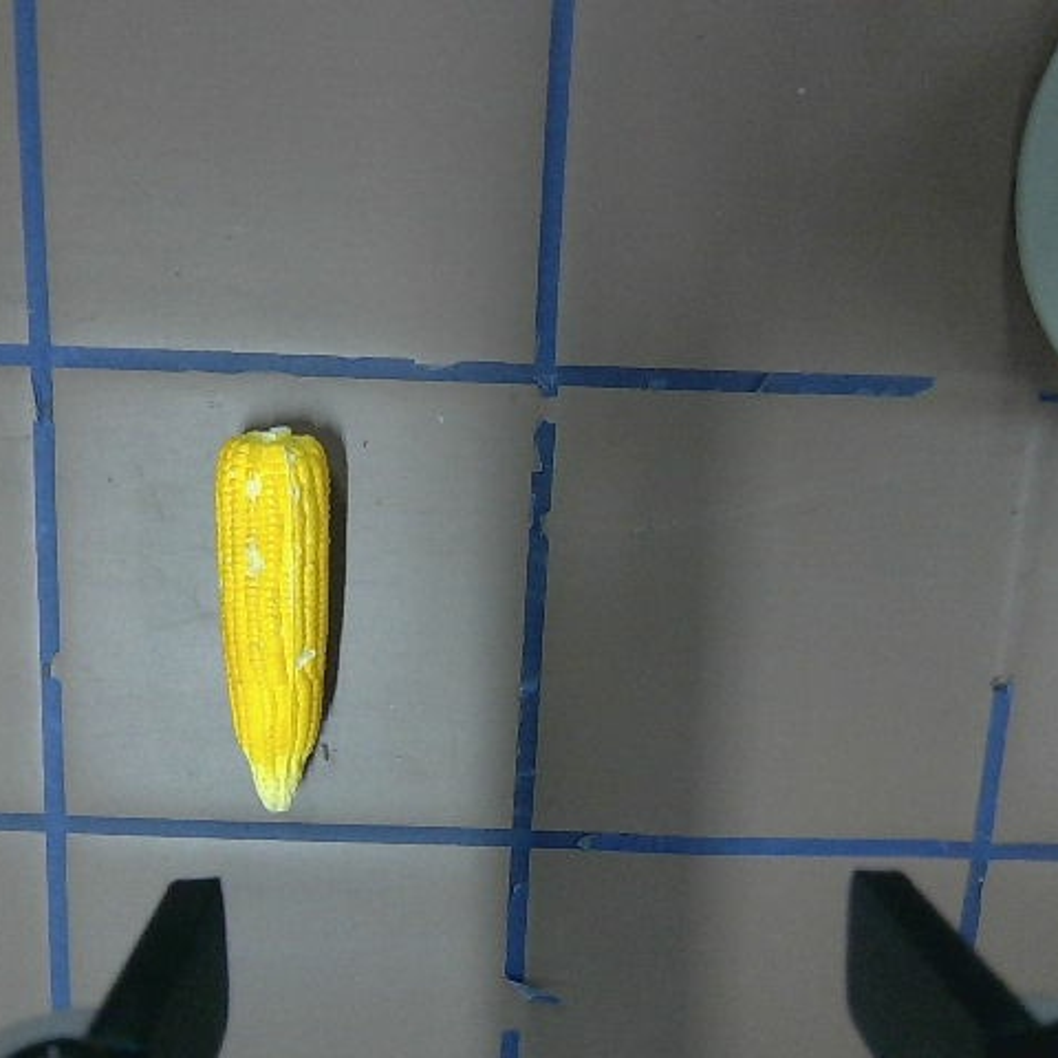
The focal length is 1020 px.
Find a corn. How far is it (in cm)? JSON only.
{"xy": [274, 474], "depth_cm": 44.3}
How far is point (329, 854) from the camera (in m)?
0.529
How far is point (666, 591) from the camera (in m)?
0.502
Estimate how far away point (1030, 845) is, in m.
0.531
